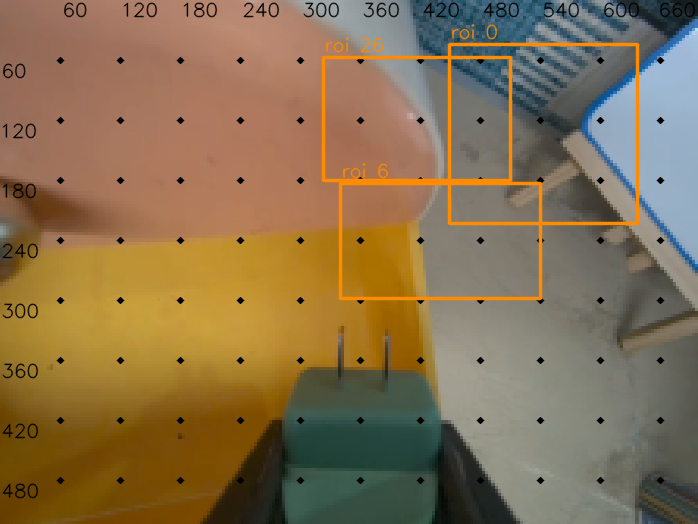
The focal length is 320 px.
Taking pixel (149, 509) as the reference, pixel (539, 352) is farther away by 0.163 m.
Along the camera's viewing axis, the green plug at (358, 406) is 0.075 m out.
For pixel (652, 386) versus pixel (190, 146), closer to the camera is pixel (190, 146).
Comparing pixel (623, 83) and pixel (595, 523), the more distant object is pixel (595, 523).
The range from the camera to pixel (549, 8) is 0.299 m.
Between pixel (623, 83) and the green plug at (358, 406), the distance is 0.311 m.
